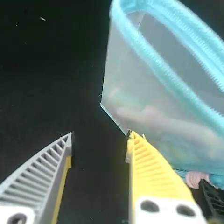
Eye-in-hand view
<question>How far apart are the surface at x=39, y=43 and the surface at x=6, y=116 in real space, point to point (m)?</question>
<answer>roughly 0.135 metres</answer>
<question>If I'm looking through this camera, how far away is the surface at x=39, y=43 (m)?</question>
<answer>roughly 0.350 metres</answer>
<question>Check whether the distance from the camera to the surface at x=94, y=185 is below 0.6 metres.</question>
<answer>yep</answer>
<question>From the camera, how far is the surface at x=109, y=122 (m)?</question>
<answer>roughly 0.319 metres</answer>
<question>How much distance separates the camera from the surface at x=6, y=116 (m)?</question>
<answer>roughly 0.302 metres</answer>
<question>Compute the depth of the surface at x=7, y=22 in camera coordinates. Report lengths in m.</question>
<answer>roughly 0.358 metres</answer>
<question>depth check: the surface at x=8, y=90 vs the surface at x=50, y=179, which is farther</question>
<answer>the surface at x=8, y=90</answer>
